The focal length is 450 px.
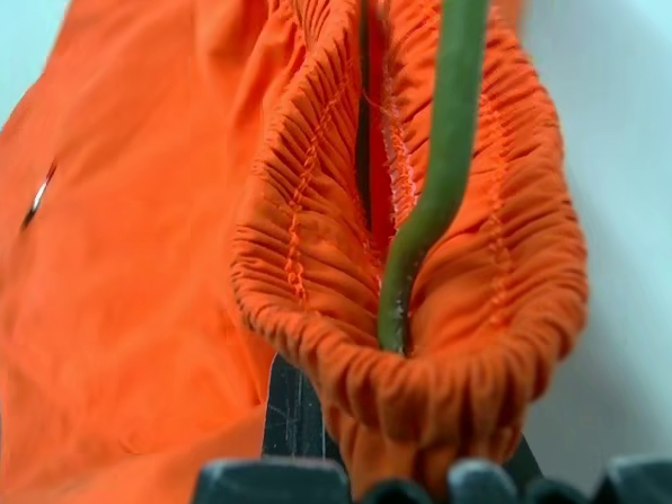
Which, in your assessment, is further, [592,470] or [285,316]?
[592,470]

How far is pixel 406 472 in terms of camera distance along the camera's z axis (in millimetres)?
65

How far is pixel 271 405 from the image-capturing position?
2.90 inches

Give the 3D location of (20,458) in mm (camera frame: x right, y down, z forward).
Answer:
(-145, 95, 200)

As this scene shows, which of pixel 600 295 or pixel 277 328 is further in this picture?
pixel 600 295

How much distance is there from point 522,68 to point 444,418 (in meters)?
0.065

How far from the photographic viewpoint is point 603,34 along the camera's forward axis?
19.1 cm

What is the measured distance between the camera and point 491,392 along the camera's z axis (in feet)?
0.217

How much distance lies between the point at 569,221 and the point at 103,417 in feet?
0.483

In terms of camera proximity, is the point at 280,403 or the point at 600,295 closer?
the point at 280,403

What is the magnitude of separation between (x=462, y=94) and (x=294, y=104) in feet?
0.098

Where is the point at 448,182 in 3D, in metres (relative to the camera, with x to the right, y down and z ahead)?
(0.019, -0.012, 0.076)

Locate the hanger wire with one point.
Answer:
(429,199)

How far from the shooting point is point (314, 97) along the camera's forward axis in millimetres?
84

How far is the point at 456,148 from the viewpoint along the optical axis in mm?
74

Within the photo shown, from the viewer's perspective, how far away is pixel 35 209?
7.73 inches

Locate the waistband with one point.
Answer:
(424,321)

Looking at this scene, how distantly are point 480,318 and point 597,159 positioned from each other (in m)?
0.139

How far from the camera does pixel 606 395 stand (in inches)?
6.30
